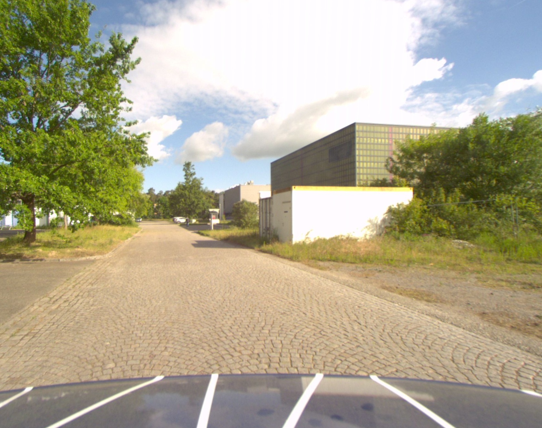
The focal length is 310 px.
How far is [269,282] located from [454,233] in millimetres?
10569

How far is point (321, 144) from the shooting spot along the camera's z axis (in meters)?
38.1

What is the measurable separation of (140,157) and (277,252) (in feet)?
23.3

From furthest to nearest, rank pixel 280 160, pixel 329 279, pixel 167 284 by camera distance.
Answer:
1. pixel 280 160
2. pixel 329 279
3. pixel 167 284

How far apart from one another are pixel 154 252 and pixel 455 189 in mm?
16045

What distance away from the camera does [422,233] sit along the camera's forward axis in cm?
1488

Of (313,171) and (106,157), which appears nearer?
(106,157)

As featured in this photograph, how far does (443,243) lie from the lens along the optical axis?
1391 centimetres

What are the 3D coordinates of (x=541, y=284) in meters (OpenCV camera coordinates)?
(5.97, 1.62, 8.30)

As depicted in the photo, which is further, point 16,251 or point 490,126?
point 490,126

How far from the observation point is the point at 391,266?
1015 cm

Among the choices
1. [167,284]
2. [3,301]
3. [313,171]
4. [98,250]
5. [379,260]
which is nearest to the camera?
[3,301]

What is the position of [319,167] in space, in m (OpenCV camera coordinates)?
(5.16, -5.52, 38.46)

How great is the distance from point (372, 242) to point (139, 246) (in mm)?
12417

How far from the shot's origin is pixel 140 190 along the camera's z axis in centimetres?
3099

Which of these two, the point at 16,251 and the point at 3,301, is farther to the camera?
the point at 16,251

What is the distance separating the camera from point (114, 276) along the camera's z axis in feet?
27.3

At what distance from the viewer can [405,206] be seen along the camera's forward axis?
15.4 metres

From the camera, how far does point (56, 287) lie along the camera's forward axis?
6657mm

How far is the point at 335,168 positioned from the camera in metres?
35.3

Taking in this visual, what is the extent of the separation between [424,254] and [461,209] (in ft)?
16.9

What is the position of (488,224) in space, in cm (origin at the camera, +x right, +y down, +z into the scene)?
(897, 48, 1518)

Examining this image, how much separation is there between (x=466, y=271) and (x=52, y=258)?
13.4m
